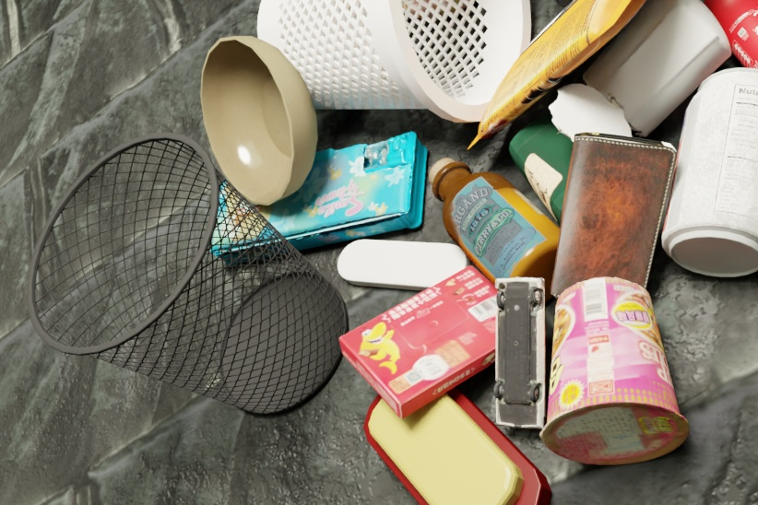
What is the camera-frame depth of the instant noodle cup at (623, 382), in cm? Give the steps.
Opposite edges: (613, 277), (613, 465)
True span parallel to the image plane: about 13.3 cm
Apparent span = 465 - 277 = 188 px
Focal length: about 850 px
Distance from the camera = focal length * true span / apparent span = 850 * 13.3 / 188 = 60.1 cm
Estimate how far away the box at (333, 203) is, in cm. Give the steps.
Opposite edges: (218, 218), (425, 178)
True span parallel to the image plane: about 20.5 cm
Apparent span = sqrt((425 - 218)^2 + (218 - 178)^2) = 211 px
Distance from the camera = focal length * true span / apparent span = 850 * 20.5 / 211 = 82.6 cm
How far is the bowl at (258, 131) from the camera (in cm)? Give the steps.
Opposite edges: (234, 35), (284, 198)
True span parallel to the image plane: about 15.9 cm
Apparent span = sqrt((284 - 234)^2 + (198 - 35)^2) = 170 px
Distance from the camera = focal length * true span / apparent span = 850 * 15.9 / 170 = 79.5 cm
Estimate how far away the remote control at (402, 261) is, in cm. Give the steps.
Opposite edges: (337, 259), (466, 265)
True span parallel to the image plane: about 11.7 cm
Apparent span = sqrt((466 - 337)^2 + (265 - 259)^2) = 129 px
Distance from the camera = focal length * true span / apparent span = 850 * 11.7 / 129 = 77.1 cm
